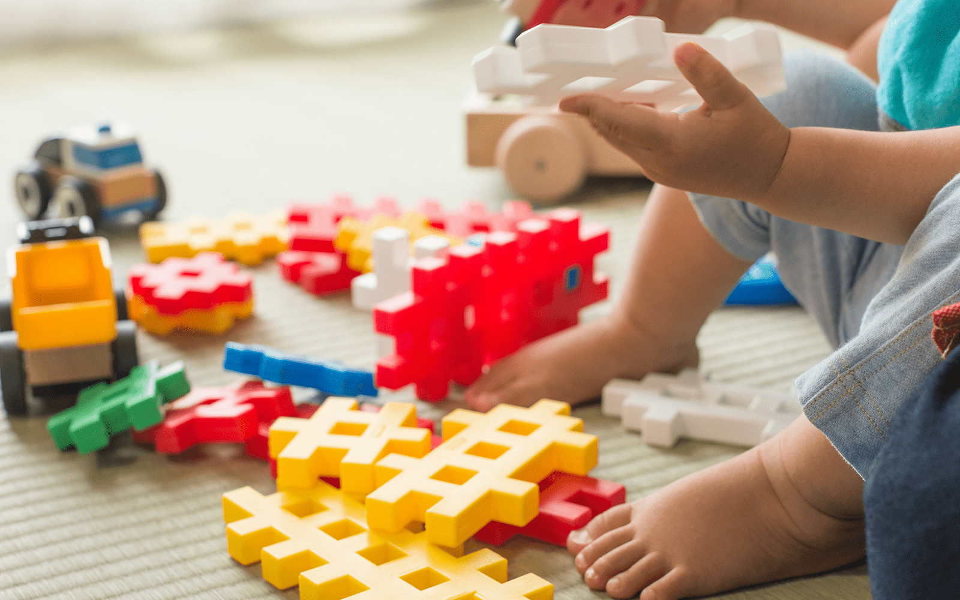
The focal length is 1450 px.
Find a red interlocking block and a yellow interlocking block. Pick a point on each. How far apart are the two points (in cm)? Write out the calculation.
Red interlocking block: pixel (489, 302), depth ≈ 82.5 cm
Yellow interlocking block: pixel (480, 471), depth ≈ 69.3 cm
Offset across the image ≈ 8.0 cm
Depth offset = 82.5 − 69.3 = 13.2 cm
Distance = √(offset across the image² + depth offset²) = √(8.0² + 13.2²) = 15.4 cm
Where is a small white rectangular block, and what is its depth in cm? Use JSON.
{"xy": [697, 410], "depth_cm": 77.4}
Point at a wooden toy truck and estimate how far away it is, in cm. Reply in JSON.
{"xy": [539, 146], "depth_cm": 110.8}
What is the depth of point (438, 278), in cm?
78.8
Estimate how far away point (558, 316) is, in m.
0.865
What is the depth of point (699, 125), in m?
0.590
